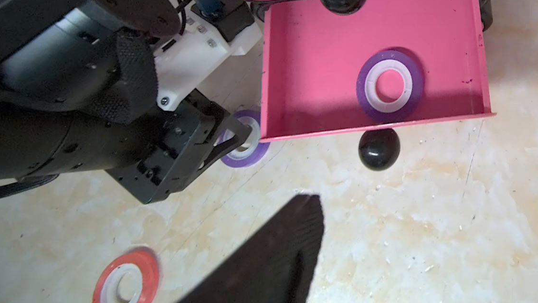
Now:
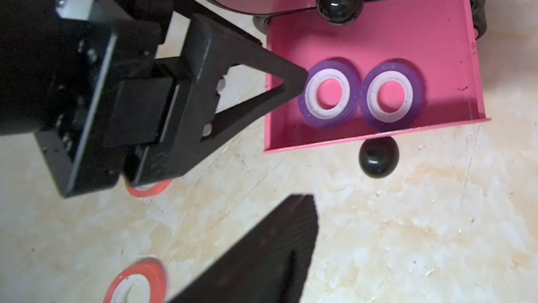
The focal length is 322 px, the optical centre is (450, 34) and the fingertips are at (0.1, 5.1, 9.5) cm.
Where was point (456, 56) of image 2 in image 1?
[461, 47]
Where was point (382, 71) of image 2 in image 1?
[381, 59]
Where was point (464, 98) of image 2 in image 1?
[469, 91]
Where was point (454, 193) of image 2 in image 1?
[455, 189]
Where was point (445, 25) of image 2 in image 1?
[451, 16]
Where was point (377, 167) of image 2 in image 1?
[378, 159]
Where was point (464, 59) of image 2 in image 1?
[470, 52]
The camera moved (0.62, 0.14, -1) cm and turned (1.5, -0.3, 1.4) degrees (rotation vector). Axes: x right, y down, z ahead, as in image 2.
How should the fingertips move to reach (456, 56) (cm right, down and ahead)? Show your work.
Same point in image 1: (461, 47)
Lens distortion: small
Without the rotation = (461, 47) rotated by (-1.5, 0.3, -1.4) degrees = (463, 55)
Shift in x = 463 - 456 = 7 px, too small to triangulate
Depth by eye ~ 26.4 cm
Right of the camera ~ 0.5 cm
Down from the camera ~ 1.6 cm
From the fingertips = (right, down, depth) - fingertips = (0.5, 1.6, 26.4) - (0.1, 5.1, 9.5) = (0.4, -3.5, 16.9) cm
Between the fingers? no
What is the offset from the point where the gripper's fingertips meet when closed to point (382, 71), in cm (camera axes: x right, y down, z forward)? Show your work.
Same point in image 1: (381, 59)
Lens distortion: small
Without the rotation = (381, 59) rotated by (-1.5, 0.3, -1.4) degrees = (383, 69)
Shift in y = 69 - 71 = -2 px, too small to triangulate
Depth by eye ~ 25.7 cm
Right of the camera ~ -5.4 cm
Down from the camera ~ 2.7 cm
From the fingertips = (right, down, depth) - fingertips = (-5.4, 2.7, 25.7) - (0.1, 5.1, 9.5) = (-5.5, -2.4, 16.2) cm
Between the fingers? no
